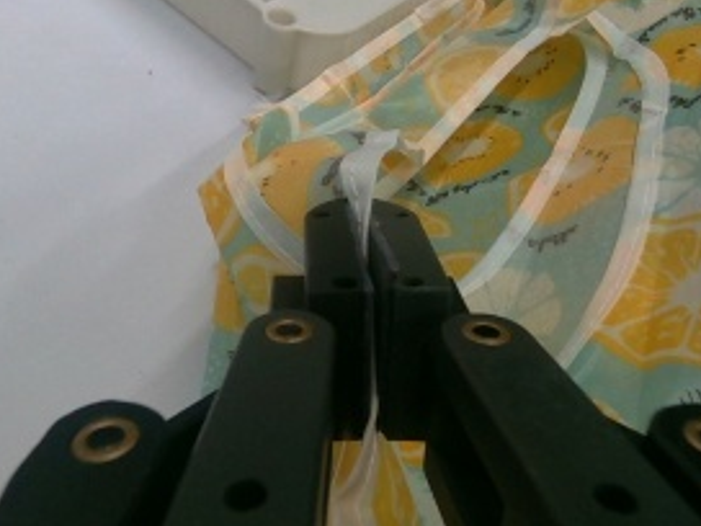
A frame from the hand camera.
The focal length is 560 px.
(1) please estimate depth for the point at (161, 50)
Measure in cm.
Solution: roughly 26.4 centimeters
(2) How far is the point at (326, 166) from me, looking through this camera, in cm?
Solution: roughly 14.7 centimeters
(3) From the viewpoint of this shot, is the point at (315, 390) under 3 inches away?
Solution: yes
